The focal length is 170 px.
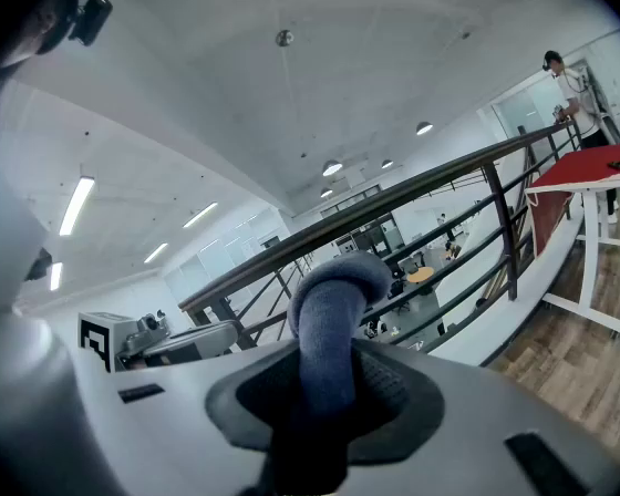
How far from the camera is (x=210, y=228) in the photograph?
19.607 ft

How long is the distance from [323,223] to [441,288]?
111.61 inches

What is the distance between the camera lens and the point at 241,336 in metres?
0.677

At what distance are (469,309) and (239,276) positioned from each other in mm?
3788

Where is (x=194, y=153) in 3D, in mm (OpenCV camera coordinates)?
(-1149, -943, 1381)

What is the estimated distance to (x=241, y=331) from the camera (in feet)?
2.236

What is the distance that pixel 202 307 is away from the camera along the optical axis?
666mm

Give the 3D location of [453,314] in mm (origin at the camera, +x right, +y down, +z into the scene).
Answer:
(2606, 1201, 2307)

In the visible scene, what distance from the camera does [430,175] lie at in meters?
0.598

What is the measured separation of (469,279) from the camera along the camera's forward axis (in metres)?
2.161

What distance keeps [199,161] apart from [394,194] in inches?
75.72

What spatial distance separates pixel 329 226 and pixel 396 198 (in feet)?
0.988

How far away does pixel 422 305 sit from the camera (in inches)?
200.22

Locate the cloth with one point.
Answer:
[332, 312]

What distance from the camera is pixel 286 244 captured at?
2.131 ft
